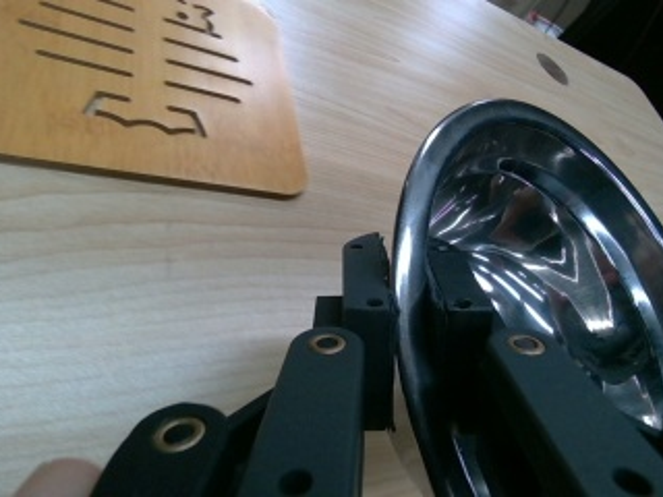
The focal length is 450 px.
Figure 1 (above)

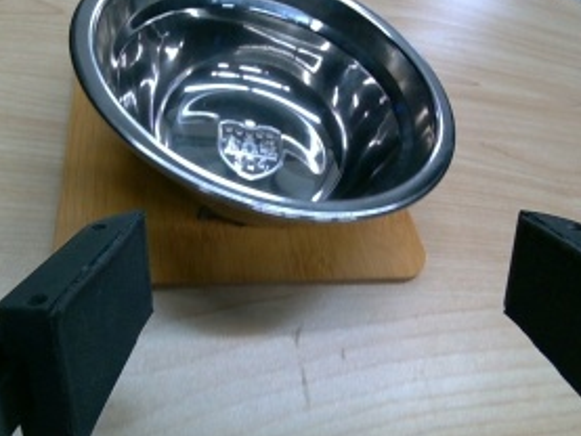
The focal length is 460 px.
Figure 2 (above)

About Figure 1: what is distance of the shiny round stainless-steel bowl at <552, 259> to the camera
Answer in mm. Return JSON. {"estimate_mm": 181}
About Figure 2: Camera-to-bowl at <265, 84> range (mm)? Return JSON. {"estimate_mm": 207}
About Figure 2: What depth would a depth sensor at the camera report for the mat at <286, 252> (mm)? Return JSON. {"estimate_mm": 170}
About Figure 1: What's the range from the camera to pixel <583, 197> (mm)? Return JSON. {"estimate_mm": 180}
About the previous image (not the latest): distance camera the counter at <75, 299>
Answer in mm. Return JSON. {"estimate_mm": 147}
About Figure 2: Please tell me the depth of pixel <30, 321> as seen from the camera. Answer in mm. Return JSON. {"estimate_mm": 61}
